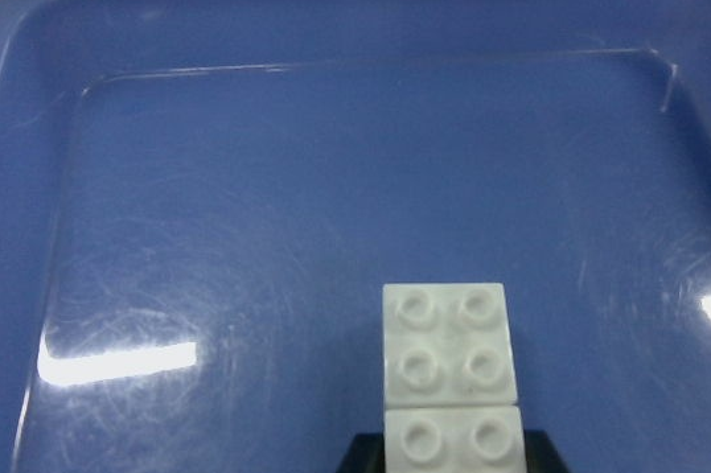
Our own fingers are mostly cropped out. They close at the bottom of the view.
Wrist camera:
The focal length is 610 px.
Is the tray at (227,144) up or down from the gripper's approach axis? up
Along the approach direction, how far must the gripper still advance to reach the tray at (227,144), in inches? 2.1
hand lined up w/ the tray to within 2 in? no
